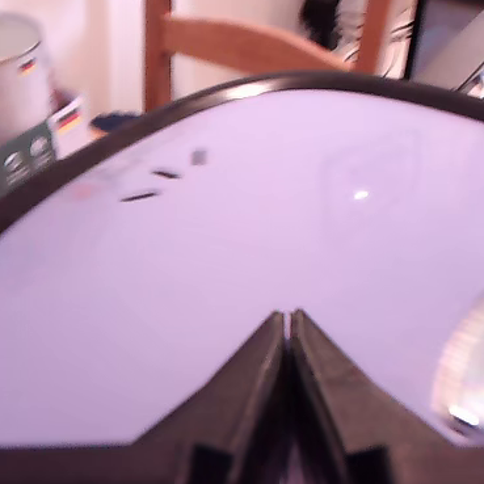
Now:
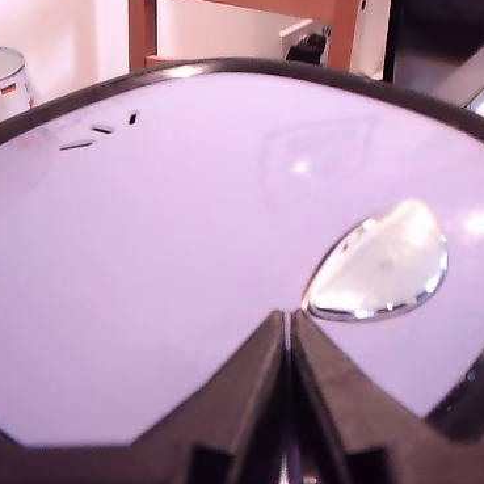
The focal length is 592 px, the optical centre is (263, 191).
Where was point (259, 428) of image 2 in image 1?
on the gripper
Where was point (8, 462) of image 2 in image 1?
on the gripper
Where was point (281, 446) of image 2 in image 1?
on the gripper
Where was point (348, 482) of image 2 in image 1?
on the gripper
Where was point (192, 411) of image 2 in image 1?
on the gripper
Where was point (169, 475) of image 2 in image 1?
on the gripper
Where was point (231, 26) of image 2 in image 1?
out of view
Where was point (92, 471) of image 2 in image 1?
on the gripper
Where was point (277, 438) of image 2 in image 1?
on the gripper
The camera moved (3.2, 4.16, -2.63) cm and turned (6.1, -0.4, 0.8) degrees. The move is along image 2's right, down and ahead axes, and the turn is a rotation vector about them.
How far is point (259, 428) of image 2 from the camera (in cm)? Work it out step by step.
Match in image 1: it moves with the camera, so can't triangulate
Depth by eye: about 9.2 cm
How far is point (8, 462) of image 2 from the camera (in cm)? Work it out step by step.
Match in image 1: it moves with the camera, so can't triangulate
Depth by eye: about 5.7 cm
